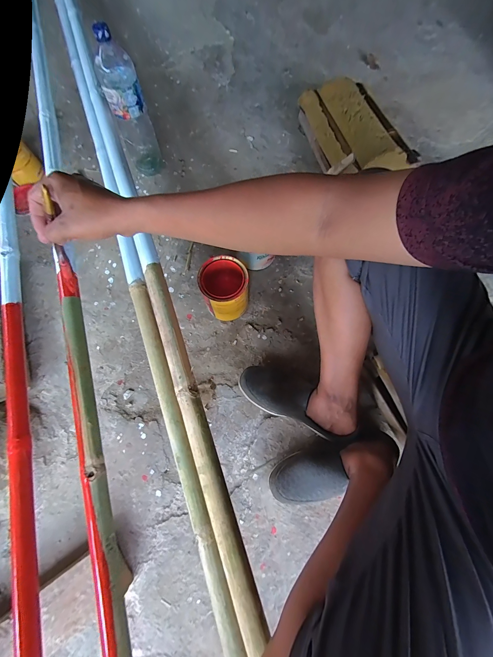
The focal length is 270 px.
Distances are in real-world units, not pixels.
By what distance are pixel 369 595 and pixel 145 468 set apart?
1.525 ft

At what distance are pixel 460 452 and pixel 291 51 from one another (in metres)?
1.28

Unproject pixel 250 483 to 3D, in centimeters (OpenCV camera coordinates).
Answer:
(1.0, 33.6, 57.9)

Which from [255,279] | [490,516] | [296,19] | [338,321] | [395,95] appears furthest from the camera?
[296,19]

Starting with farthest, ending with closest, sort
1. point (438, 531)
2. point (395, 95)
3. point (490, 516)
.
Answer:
point (395, 95) > point (438, 531) > point (490, 516)

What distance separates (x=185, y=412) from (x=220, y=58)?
121.4 centimetres

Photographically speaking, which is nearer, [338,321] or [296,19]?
[338,321]

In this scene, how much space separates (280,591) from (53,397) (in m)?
0.63

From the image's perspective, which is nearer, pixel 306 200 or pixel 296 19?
pixel 306 200

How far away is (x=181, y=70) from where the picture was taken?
933mm

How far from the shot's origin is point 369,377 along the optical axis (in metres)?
0.60

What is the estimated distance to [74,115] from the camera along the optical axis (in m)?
0.87

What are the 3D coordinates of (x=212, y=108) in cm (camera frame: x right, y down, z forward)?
(-11.3, -72.6, 88.2)

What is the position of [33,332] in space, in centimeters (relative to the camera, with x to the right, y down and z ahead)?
(-52.5, 1.0, 65.8)

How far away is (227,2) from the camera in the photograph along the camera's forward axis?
103.4 centimetres

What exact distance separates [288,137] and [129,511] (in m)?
1.08

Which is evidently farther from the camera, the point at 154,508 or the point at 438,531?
the point at 154,508

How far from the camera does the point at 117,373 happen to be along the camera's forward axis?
2.073 feet

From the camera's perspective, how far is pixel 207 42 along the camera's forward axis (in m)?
0.97

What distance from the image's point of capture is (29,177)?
2.514 ft

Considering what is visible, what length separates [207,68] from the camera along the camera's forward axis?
0.95 meters

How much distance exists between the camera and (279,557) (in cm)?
54.7

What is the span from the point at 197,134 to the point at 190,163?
0.12 meters
